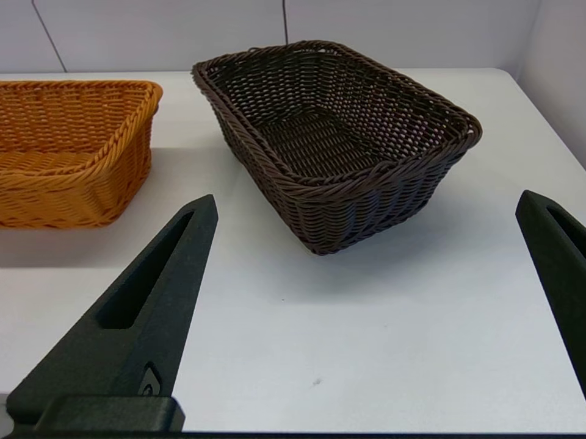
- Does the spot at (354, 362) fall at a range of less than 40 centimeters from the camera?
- Yes.
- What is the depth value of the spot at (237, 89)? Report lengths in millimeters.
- Roughly 501 millimeters.
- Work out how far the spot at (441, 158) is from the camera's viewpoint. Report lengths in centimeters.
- Looks like 31.6 centimeters.
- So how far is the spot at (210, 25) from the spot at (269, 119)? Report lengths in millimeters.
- That's roughly 256 millimeters.
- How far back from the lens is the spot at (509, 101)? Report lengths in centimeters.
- Looks like 56.9 centimeters.
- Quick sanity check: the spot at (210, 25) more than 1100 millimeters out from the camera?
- No.
